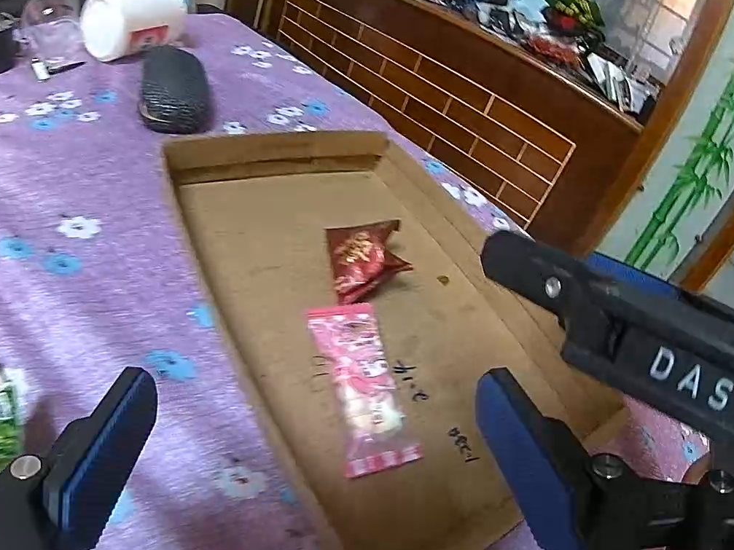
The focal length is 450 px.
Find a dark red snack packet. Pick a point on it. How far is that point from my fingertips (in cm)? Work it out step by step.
Where the fingertips would meet: at (316, 365), depth ≈ 13.1 cm
Dark red snack packet: at (360, 257), depth ≈ 27.6 cm
Ahead = object depth - fingertip depth = 27.6 - 13.1 = 14.5 cm
Right of the fingertips ≈ 2.7 cm
Down from the fingertips ≈ -2.9 cm
Total distance = √(ahead² + right² + down²) = √(14.5² + 2.7² + (-2.9)²) = 15.0 cm
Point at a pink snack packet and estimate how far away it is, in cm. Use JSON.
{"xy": [367, 389], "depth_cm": 21.3}
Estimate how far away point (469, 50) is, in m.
0.870
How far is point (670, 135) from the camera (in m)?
0.663
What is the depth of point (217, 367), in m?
0.225
